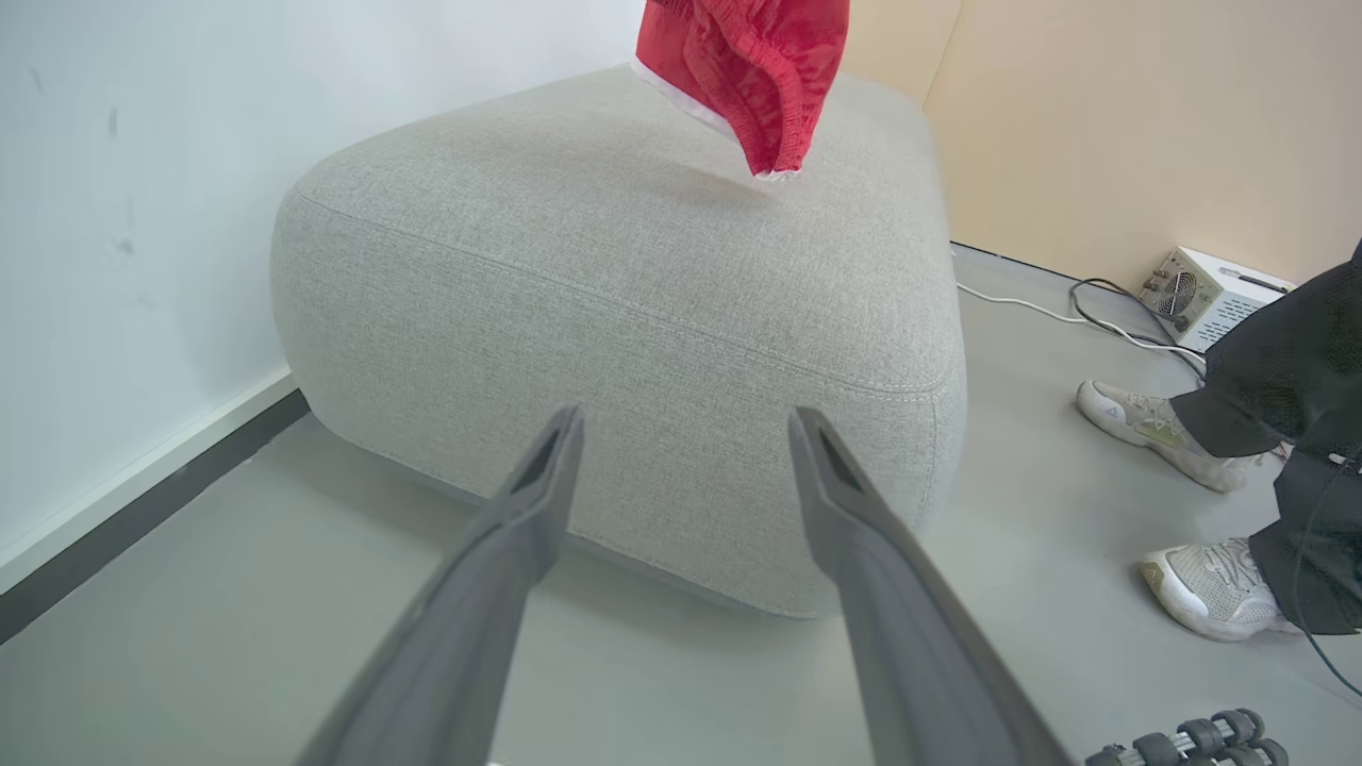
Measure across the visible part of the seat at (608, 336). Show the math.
Real size ≈ 51.1 cm
Edges: (276, 319), (964, 355)
Size in pixels = sqrt((964 - 276)^2 + (355 - 319)^2) = 689 px
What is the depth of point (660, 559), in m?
0.403
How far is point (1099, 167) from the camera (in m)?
1.141
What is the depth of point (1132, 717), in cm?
48.8
